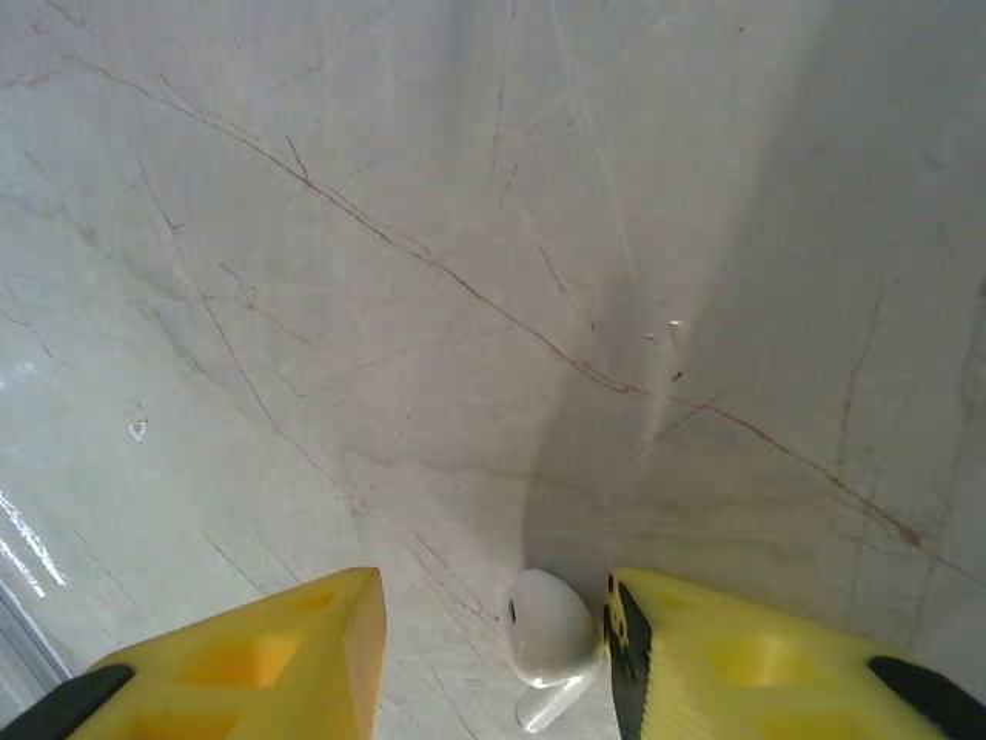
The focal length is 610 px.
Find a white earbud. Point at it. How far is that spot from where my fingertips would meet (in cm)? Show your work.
Where the fingertips would meet: at (495, 600), depth ≈ 9.3 cm
White earbud: at (552, 635), depth ≈ 9.2 cm
Ahead = object depth - fingertip depth = 9.2 - 9.3 = -0.1 cm
Right of the fingertips ≈ 0.9 cm
Down from the fingertips ≈ 0.5 cm
Total distance = √(ahead² + right² + down²) = √((-0.1)² + 0.9² + 0.5²) = 1.0 cm
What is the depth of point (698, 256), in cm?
7.1
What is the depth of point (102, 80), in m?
0.116
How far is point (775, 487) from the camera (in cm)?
7.5
